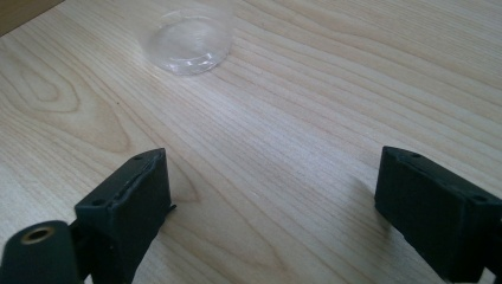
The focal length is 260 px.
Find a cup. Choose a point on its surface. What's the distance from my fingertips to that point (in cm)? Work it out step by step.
Where the fingertips would meet: at (270, 156), depth ~ 11.2 cm
Cup: at (181, 27), depth ~ 14.9 cm
Ahead = object depth - fingertip depth = 14.9 - 11.2 = 3.7 cm
Right of the fingertips ~ -4.9 cm
Down from the fingertips ~ -7.3 cm
Distance = sqrt(ahead**2 + right**2 + down**2) = sqrt(3.7**2 + (-4.9)**2 + (-7.3)**2) = 9.5 cm
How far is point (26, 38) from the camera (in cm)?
14.6
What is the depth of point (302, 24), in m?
0.153
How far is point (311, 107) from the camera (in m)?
0.124
